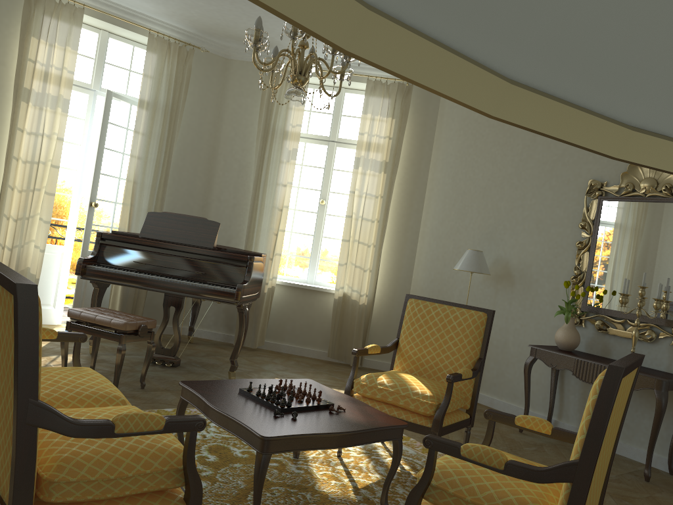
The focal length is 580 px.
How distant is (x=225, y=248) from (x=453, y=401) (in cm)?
279

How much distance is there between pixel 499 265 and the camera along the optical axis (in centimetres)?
606

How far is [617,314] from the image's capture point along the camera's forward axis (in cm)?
501

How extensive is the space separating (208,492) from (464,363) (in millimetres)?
1806

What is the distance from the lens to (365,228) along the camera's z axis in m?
6.88

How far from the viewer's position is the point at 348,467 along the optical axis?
3.59 m

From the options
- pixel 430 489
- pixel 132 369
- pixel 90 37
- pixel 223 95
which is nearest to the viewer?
pixel 430 489

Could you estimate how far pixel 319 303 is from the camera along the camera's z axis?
23.3ft

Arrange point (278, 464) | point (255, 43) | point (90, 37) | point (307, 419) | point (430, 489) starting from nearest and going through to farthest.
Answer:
point (430, 489)
point (307, 419)
point (255, 43)
point (278, 464)
point (90, 37)

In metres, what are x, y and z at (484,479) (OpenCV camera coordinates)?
(0.54, 0.83, 2.13)

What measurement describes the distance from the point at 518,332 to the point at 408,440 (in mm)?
2034

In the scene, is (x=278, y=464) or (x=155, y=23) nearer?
(x=278, y=464)

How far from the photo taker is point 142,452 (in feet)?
6.23

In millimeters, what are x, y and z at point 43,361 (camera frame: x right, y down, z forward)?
(-2504, 928, 4973)

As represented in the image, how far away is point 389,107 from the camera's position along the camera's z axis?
6876 mm

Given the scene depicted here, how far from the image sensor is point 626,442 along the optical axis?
4.88 m

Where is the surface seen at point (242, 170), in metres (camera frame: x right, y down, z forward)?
(-1.16, -1.02, 7.24)

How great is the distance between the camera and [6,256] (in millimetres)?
5801

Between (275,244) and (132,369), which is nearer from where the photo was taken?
(132,369)

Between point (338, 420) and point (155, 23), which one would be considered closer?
point (338, 420)

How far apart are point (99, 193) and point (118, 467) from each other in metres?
5.30

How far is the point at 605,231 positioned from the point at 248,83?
4490 millimetres

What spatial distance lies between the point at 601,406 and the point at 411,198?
5.31 metres
